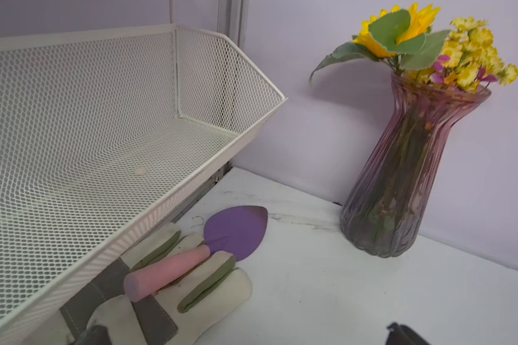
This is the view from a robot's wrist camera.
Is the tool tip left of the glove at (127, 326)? no
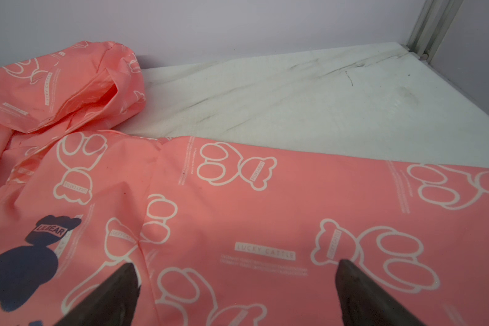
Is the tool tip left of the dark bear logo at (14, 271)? no
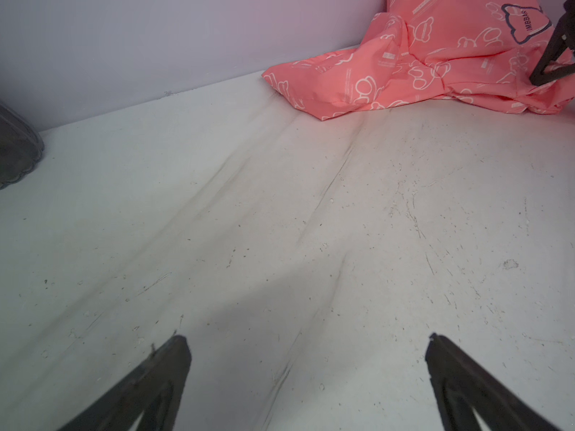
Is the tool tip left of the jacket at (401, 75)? yes
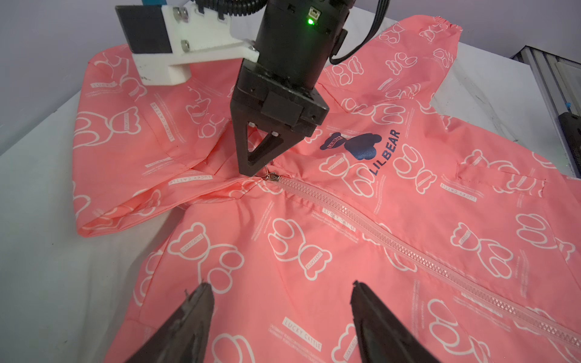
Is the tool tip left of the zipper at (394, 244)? yes
